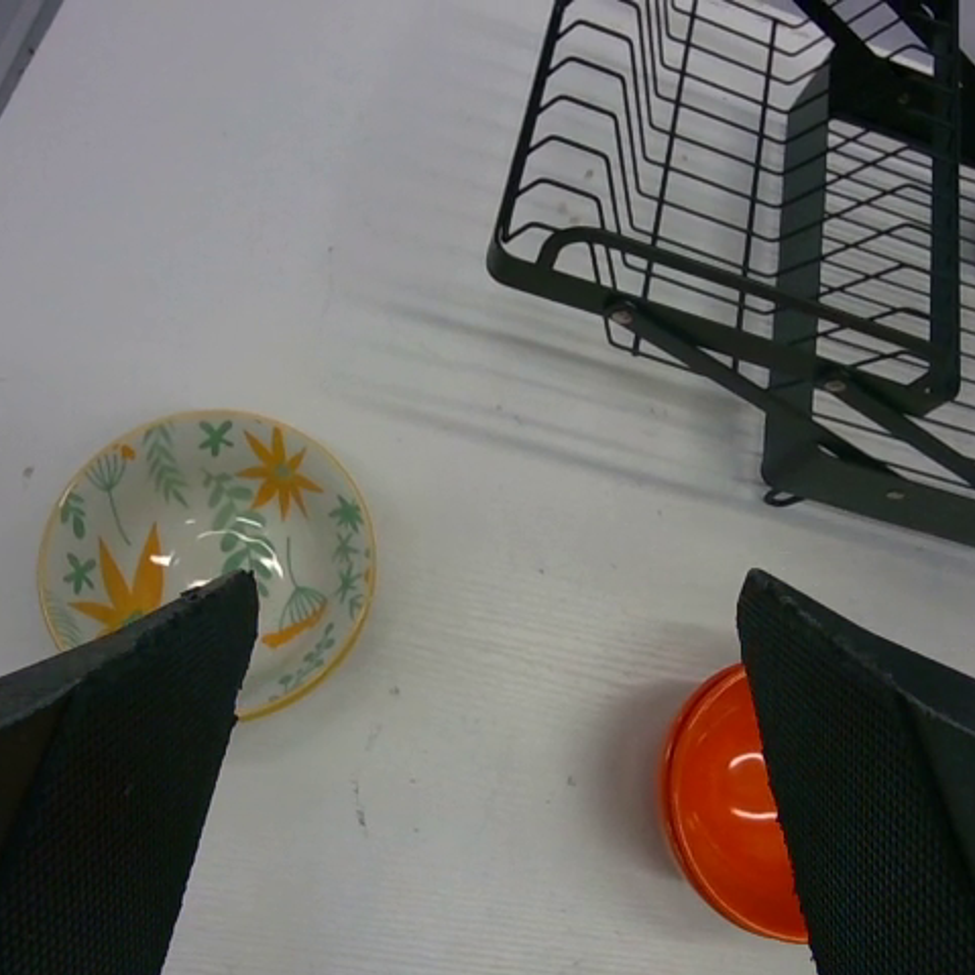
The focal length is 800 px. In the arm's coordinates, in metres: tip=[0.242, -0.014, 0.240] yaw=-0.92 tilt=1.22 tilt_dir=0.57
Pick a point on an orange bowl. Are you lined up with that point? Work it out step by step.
Orange bowl: pixel (725, 839)
Going straight down, the gripper lands at: (389, 731)
Error right in the image: about 0.147 m
Error up in the image: about -0.046 m
Image right, in the arm's axes = (cos(yaw), sin(yaw)) = (cos(-0.92), sin(-0.92)) = (0.606, -0.796)
Image up, in the arm's axes = (-sin(yaw), cos(yaw)) = (0.796, 0.606)
Move = error right * image right + error up * image up = 0.147 * (0.606, -0.796) + (-0.046) * (0.796, 0.606) = (0.052, -0.145) m
New position = tip + move = (0.242, -0.014) + (0.052, -0.145) = (0.294, -0.159) m
Length of the move = sqrt(0.052^2 + (-0.145)^2) = 0.154 m
Lined up (within 0.02 m)? 0.154 >= 0.02, so no
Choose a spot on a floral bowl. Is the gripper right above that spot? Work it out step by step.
Floral bowl: pixel (200, 497)
Going straight down, the gripper lands at: (389, 731)
Error right in the image: about -0.090 m
Error up in the image: about 0.093 m
Image right, in the arm's axes = (cos(yaw), sin(yaw)) = (cos(-0.92), sin(-0.92)) = (0.606, -0.796)
Image up, in the arm's axes = (-sin(yaw), cos(yaw)) = (0.796, 0.606)
Move = error right * image right + error up * image up = -0.090 * (0.606, -0.796) + 0.093 * (0.796, 0.606) = (0.019, 0.128) m
New position = tip + move = (0.242, -0.014) + (0.019, 0.128) = (0.261, 0.114) m
Length of the move = sqrt(0.019^2 + 0.128^2) = 0.129 m
Lined up (within 0.02 m)? 0.129 >= 0.02, so no
